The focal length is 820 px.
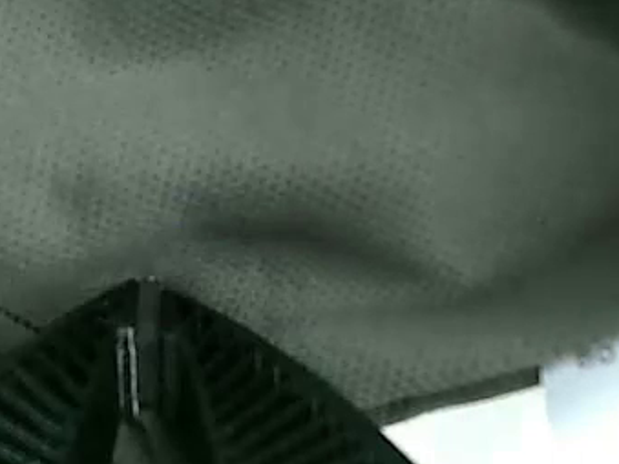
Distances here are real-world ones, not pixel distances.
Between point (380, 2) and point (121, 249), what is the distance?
0.161ft

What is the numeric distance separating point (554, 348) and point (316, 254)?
1.41 inches

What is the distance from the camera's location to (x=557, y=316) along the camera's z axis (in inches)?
4.86

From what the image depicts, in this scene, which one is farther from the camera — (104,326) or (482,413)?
(482,413)

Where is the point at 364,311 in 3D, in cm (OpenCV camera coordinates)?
(0.8, 1.1, 12.0)

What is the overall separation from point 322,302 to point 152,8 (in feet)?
0.157

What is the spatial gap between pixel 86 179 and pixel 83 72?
16 millimetres

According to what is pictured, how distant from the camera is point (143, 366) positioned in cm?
10.9

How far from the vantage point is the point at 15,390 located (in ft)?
0.306

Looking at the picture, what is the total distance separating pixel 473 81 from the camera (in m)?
0.119

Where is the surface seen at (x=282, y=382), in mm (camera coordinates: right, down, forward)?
(-3, 17, 97)

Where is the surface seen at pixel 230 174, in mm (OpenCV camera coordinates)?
(-10, -8, 109)

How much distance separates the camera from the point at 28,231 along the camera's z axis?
10.7 cm

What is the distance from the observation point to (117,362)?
0.342ft

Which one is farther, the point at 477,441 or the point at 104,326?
the point at 477,441

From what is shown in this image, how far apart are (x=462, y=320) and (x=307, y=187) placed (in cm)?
3.0

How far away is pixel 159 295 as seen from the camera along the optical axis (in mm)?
114

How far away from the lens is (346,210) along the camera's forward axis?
0.114 metres

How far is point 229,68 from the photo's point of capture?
0.114 m

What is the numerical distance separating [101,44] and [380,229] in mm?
47
